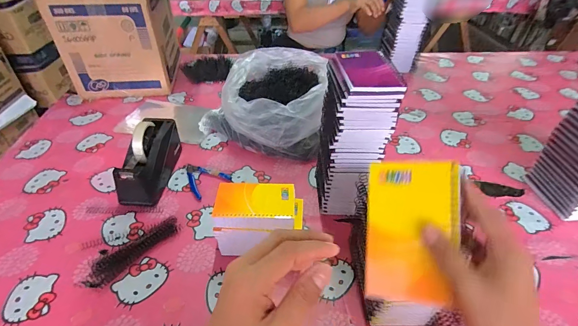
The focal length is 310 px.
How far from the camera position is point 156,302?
1.613 ft

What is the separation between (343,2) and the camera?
1154 mm

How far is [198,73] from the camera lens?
1.134 m

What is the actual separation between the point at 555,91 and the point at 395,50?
543mm

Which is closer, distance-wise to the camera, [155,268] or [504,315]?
[504,315]

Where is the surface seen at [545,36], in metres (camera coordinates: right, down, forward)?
(1.660, -0.823, 2.116)

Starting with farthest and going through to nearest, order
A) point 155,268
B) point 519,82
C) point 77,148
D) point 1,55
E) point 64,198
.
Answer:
1. point 1,55
2. point 519,82
3. point 77,148
4. point 64,198
5. point 155,268

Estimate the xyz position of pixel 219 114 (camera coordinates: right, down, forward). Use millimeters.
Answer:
(-191, -131, 851)

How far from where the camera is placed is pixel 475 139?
86.1 cm

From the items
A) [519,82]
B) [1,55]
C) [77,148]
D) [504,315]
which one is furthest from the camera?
[1,55]

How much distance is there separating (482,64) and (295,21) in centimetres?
77.1

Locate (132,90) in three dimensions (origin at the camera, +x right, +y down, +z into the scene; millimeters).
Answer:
(-507, -233, 992)

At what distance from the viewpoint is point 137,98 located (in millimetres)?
984

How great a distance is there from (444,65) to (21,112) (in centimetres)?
252.9

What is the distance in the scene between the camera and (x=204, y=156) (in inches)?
30.85

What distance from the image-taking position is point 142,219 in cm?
61.9

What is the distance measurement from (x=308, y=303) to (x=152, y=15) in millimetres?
948

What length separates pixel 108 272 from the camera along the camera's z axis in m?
0.521

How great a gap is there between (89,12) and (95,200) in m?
0.539

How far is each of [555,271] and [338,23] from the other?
1181mm

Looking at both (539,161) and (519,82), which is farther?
(519,82)

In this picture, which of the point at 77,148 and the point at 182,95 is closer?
the point at 77,148

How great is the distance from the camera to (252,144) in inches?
30.37
